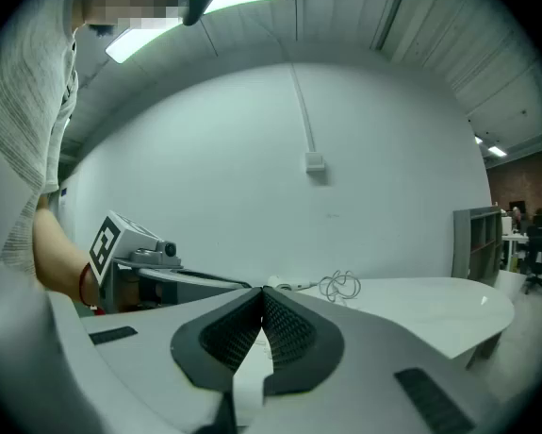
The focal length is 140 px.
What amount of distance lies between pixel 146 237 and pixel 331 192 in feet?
2.235

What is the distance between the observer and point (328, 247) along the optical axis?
636 mm

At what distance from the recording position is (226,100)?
2.349ft

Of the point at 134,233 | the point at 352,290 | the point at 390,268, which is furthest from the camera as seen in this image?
the point at 390,268

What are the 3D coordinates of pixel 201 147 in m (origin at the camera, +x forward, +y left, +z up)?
(0.718, 0.400, 0.401)

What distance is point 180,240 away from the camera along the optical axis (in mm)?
711

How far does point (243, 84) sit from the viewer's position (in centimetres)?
71.0

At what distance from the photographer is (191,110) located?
0.740m

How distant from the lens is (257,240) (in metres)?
0.668

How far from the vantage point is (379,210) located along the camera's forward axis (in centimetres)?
61.5

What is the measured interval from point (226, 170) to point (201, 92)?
682 millimetres

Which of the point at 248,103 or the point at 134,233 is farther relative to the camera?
the point at 248,103

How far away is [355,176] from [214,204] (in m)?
0.722

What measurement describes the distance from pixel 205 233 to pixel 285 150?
586 millimetres

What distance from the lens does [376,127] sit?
24.32 inches

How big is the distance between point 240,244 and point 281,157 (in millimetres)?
475

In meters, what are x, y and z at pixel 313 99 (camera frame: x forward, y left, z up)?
(0.657, -0.248, 0.665)

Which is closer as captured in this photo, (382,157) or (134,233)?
(134,233)

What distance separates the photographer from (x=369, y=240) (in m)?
0.617

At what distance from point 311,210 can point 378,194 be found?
360 millimetres

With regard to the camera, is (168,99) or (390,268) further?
(168,99)

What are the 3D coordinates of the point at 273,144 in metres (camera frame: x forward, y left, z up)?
(0.676, -0.017, 0.367)

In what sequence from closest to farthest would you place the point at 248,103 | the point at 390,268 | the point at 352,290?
1. the point at 352,290
2. the point at 390,268
3. the point at 248,103
